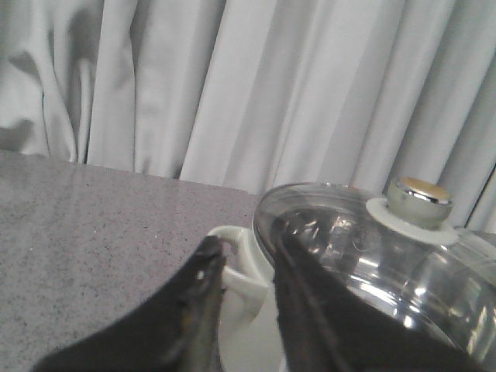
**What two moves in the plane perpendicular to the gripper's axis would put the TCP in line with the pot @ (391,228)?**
Right 10.4 centimetres, down 6.2 centimetres

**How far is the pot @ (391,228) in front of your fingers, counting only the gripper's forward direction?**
Approx. 14.2 centimetres

